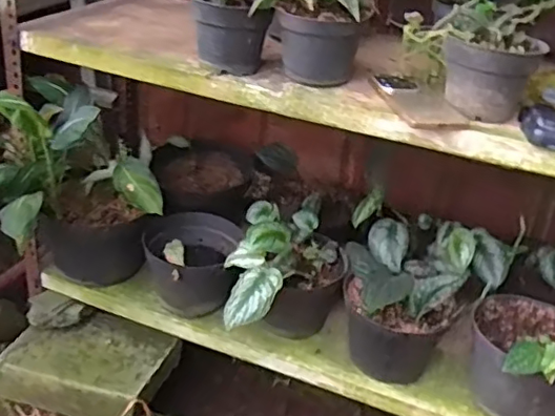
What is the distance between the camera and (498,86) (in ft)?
2.454

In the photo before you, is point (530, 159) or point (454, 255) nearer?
point (530, 159)

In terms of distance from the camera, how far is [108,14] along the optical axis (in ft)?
3.380

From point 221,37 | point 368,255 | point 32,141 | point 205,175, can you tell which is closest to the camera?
point 221,37

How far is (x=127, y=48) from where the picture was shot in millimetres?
915

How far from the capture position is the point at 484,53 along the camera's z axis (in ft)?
2.385

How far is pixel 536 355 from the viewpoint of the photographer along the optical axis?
82.6 cm

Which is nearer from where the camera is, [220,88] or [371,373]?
[220,88]

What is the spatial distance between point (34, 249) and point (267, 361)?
1.509 ft

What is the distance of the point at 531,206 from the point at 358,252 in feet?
1.310

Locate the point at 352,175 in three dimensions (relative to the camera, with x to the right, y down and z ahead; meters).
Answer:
(0.172, -0.077, 1.409)

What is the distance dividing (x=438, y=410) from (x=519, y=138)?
17.78 inches

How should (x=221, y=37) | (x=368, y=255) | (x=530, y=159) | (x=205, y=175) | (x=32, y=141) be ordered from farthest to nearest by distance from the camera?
(x=205, y=175)
(x=368, y=255)
(x=32, y=141)
(x=221, y=37)
(x=530, y=159)

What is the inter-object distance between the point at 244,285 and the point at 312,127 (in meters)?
0.596

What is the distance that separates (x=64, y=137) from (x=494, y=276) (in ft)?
2.249

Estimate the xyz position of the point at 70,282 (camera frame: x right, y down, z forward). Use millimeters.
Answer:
(-388, 136, 1161)

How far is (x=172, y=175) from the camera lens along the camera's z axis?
1.182 m

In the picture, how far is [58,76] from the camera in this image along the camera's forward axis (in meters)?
0.983

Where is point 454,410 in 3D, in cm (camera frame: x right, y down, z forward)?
(26.6, 30.2, 95.8)

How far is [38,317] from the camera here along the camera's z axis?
1120 mm

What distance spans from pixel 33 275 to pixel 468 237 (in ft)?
2.566

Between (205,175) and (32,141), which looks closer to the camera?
(32,141)

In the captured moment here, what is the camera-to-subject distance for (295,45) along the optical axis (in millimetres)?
789
